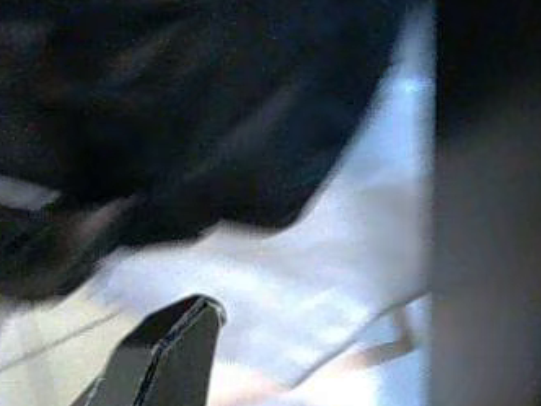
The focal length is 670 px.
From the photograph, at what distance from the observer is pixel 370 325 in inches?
27.52

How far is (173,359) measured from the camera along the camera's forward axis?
0.091 m

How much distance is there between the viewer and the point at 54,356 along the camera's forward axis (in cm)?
98.9

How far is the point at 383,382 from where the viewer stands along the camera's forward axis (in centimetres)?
85.9

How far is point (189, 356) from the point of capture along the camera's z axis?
3.84 inches

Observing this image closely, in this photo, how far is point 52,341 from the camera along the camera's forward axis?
3.303 feet

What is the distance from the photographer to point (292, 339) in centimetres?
72.3
